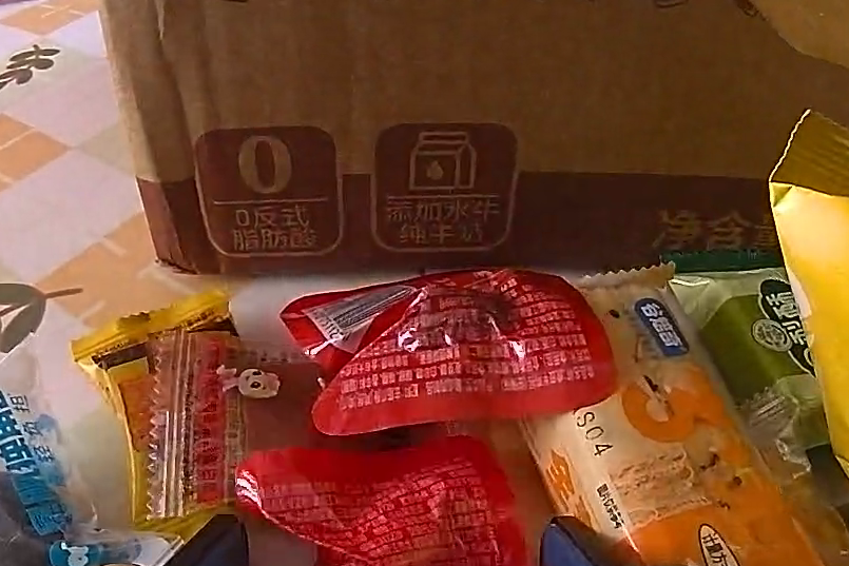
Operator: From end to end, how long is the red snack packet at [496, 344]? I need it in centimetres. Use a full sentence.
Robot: Judging from the image, the red snack packet at [496, 344] is about 6.4 cm long.
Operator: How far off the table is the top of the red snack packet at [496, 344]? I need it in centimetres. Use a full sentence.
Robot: The top of the red snack packet at [496, 344] is 3.2 cm above the table.
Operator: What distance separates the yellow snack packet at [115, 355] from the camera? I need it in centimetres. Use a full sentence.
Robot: Measured from the camera, the yellow snack packet at [115, 355] is 18.7 cm away.
